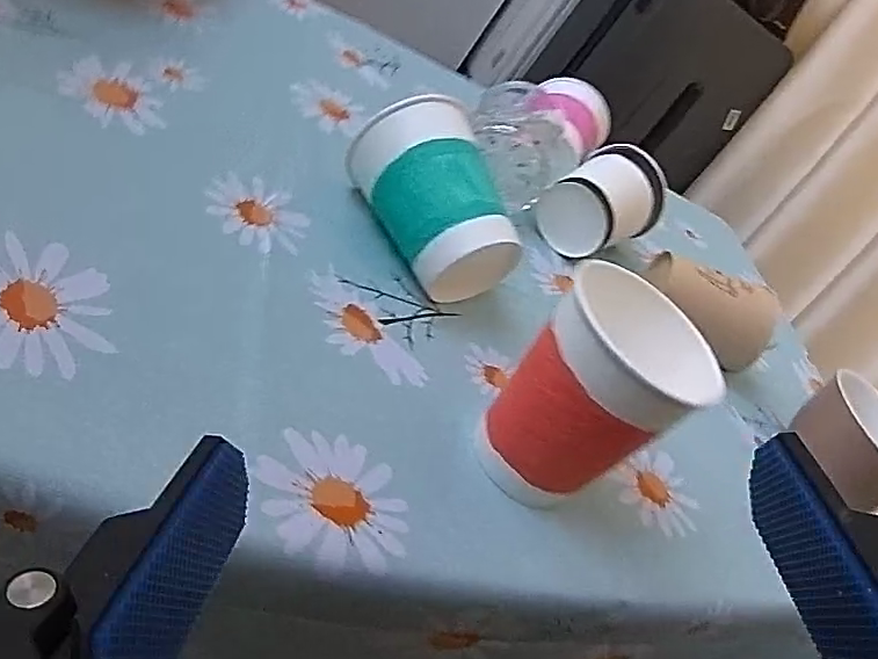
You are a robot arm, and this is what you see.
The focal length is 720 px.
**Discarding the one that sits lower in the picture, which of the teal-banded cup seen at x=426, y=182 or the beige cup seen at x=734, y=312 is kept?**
the teal-banded cup

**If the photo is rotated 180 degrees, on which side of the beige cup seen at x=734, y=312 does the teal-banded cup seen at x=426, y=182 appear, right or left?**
right

